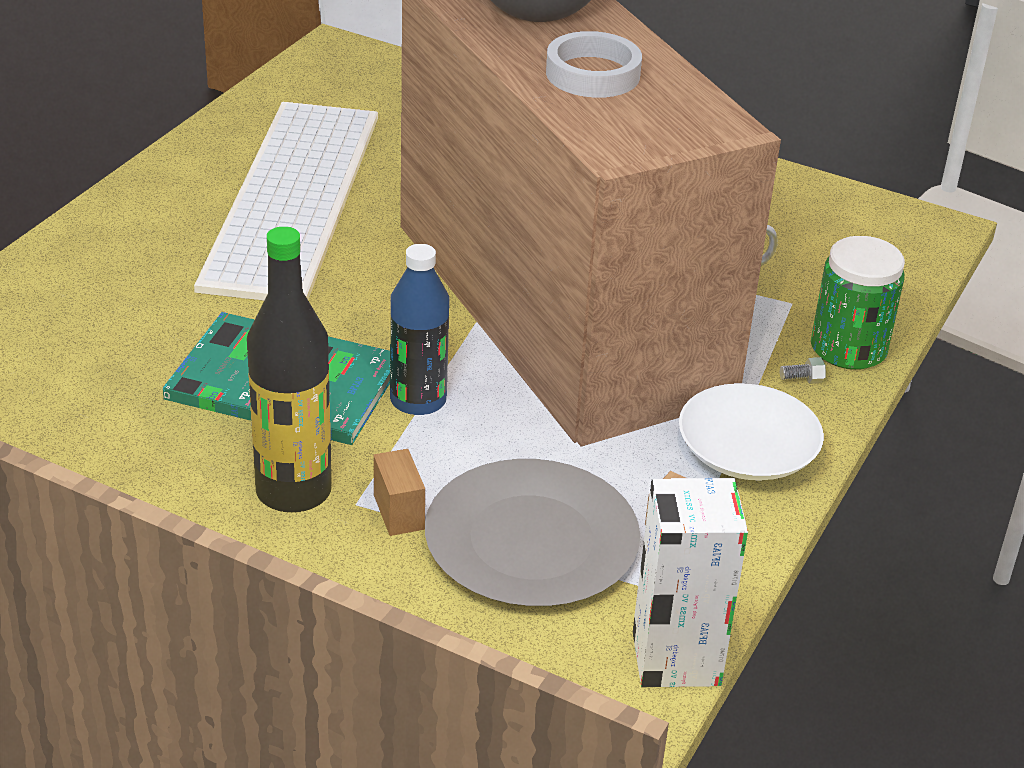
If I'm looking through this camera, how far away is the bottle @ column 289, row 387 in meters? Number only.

1.65

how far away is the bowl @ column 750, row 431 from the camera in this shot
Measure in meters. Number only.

1.87

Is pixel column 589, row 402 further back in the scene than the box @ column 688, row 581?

Yes.

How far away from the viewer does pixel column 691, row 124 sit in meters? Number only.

1.73

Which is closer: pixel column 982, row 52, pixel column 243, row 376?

pixel column 243, row 376

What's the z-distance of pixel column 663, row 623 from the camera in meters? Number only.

1.53

